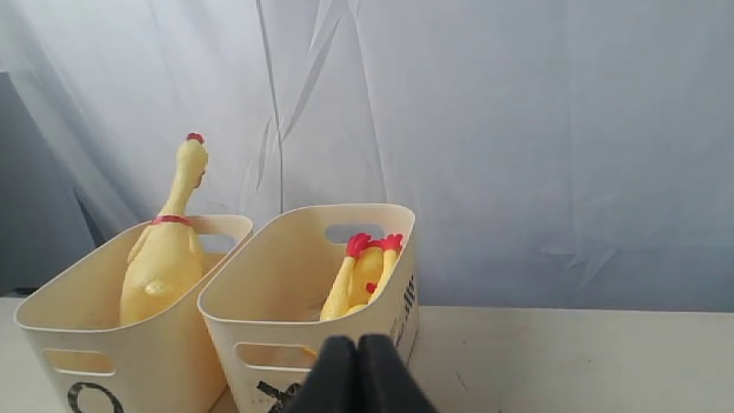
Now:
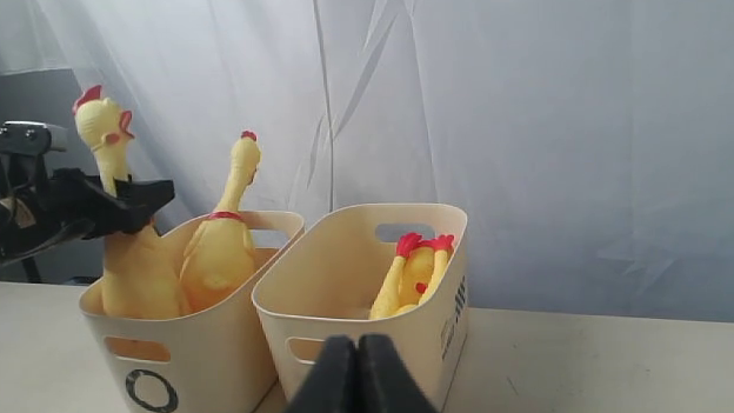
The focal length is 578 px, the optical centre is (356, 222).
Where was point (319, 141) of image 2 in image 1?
[267, 143]
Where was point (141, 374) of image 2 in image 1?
[84, 387]
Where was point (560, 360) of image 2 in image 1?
[507, 354]
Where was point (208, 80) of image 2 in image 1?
[151, 82]
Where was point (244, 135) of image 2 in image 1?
[189, 138]
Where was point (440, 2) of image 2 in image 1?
[383, 4]
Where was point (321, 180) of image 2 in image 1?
[270, 183]
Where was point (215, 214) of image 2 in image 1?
[160, 218]
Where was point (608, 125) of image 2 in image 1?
[548, 124]
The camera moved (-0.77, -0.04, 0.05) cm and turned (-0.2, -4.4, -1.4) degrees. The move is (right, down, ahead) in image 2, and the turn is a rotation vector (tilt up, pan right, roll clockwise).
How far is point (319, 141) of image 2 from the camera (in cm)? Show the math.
Match in image 1: (267, 143)
Lens distortion: small
With the camera's turn undone = (267, 143) rotated by (0.2, 4.4, 1.4) degrees = (314, 140)
Disparity in x = 314 - 319 = -5 px, too small to triangulate
Depth by eye ~ 82.8 cm
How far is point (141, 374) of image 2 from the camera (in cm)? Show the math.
Match in image 1: (84, 387)
Lens distortion: small
With the camera's turn undone = (84, 387) rotated by (0.2, 4.4, 1.4) degrees = (133, 374)
Disparity in x = 133 - 141 = -8 px, too small to triangulate
Depth by eye ~ 55.9 cm
